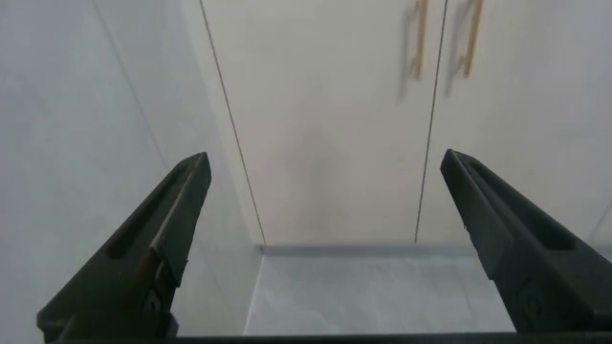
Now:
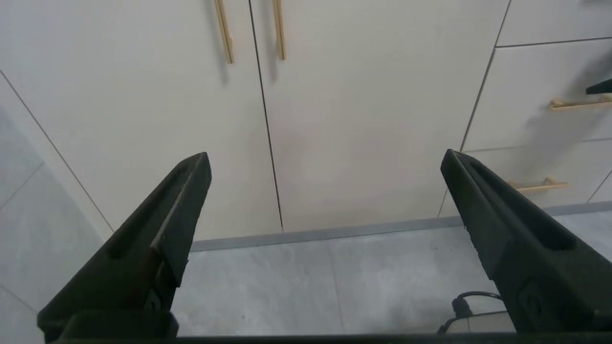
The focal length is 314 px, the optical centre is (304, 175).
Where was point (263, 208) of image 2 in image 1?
[403, 218]
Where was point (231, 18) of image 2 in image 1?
[424, 41]
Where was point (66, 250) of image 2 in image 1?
[233, 242]
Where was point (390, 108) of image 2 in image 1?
[554, 124]
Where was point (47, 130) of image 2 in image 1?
[241, 135]
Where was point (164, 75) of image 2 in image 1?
[352, 89]
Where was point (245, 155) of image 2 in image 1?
[401, 165]
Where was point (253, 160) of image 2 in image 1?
[408, 170]
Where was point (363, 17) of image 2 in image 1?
[548, 38]
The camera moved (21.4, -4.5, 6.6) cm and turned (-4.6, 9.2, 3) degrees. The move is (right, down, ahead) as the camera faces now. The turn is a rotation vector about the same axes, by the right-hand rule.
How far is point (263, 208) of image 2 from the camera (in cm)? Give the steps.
Same point in image 1: (403, 218)
Lens distortion: small
Corrected for the turn = (403, 218) rotated by (4.6, -9.2, -3) degrees = (351, 188)
Parallax in x = 351 - 263 = 88 px
Pixels from centre = 351 - 304 = 47 px
Depth = (focal length · move right - pixels from centre · move ahead) / parallax = (314 · 21.4 - 47 · 6.6) / 88 = (6719.6 - 310.2) / 88 = 6409.4 / 88 = 72.8 cm
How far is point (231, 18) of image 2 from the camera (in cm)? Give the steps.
Same point in image 1: (424, 41)
Lens distortion: small
Corrected for the turn = (424, 41) rotated by (4.6, -9.2, -3) degrees = (365, 12)
Parallax in x = 365 - 231 = 134 px
Pixels from centre = 365 - 304 = 61 px
Depth = (focal length · move right - pixels from centre · move ahead) / parallax = (314 · 21.4 - 61 · 6.6) / 134 = (6719.6 - 402.6) / 134 = 6317 / 134 = 47.1 cm
